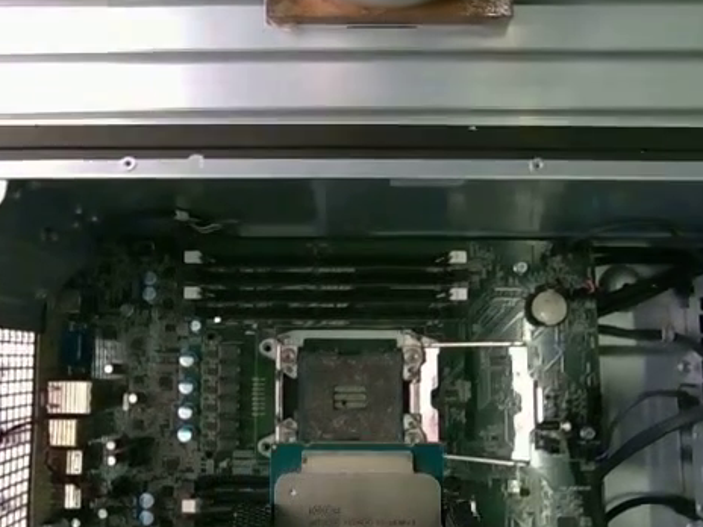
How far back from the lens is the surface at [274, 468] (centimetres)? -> 15.2 cm
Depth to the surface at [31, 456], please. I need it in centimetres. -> 28.9 cm
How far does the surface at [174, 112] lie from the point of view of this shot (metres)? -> 0.381 m
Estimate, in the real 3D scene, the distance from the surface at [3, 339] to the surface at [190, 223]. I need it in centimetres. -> 10.5 cm
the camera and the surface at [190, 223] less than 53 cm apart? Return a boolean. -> true
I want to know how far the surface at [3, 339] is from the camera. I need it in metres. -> 0.265 m
